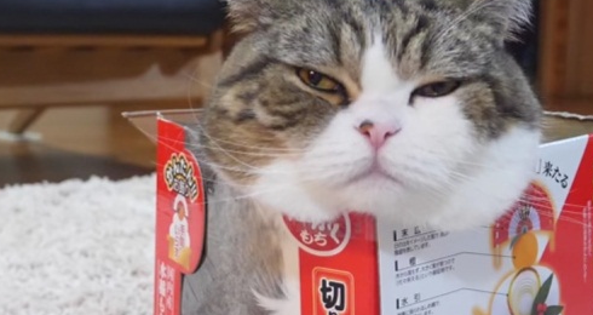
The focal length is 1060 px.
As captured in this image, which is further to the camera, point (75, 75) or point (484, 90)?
point (75, 75)

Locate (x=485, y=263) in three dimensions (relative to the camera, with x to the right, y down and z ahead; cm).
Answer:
(12, 7, 66)

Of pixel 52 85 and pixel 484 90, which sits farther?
pixel 52 85

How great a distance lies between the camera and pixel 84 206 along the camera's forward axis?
1.81 m

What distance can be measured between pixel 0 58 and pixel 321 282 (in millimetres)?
1602

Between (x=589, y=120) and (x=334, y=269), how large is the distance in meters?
0.29

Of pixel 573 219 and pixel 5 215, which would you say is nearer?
pixel 573 219

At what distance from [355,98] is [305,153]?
0.05 m

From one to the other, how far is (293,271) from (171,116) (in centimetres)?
21

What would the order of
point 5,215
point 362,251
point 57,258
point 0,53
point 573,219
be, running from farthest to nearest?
point 0,53, point 5,215, point 57,258, point 573,219, point 362,251

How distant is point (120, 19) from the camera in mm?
2105

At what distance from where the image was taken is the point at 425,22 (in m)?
0.67

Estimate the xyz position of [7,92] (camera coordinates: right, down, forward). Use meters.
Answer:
(-0.57, -0.13, 2.12)

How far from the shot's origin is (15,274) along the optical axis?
1.37 metres

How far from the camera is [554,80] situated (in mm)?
4560

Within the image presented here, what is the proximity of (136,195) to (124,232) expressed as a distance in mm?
302

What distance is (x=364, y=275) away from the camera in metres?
0.61

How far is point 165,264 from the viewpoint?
31.5 inches

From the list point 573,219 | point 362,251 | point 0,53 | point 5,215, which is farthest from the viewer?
point 0,53

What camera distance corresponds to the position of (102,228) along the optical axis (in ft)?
5.42

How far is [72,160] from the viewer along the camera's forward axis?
2.48 m

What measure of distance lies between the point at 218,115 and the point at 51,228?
101cm

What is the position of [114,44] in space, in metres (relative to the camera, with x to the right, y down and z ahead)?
(-0.37, -0.23, 2.16)
